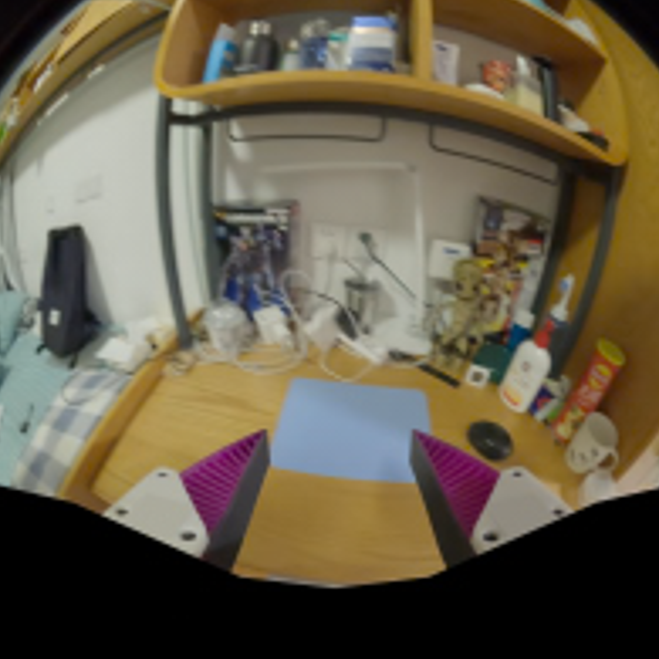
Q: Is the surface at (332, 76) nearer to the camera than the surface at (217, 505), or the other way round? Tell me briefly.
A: The surface at (217, 505) is closest.
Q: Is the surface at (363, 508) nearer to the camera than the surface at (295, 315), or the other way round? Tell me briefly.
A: The surface at (363, 508) is closest.
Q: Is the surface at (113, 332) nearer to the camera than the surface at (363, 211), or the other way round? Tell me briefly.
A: The surface at (363, 211) is closest.
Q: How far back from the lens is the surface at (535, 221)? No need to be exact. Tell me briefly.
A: It's 51 centimetres away.
